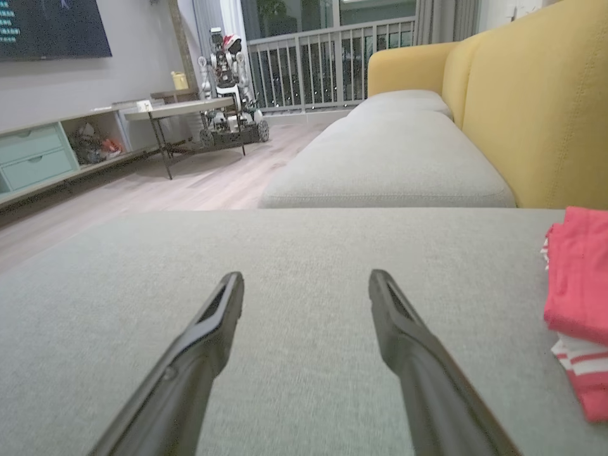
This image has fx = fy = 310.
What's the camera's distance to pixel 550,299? Its depth is about 21 centimetres.
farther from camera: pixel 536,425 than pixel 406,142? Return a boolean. false
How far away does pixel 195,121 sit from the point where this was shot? It's about 353 centimetres away.
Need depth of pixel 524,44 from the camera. 67 centimetres from the camera.
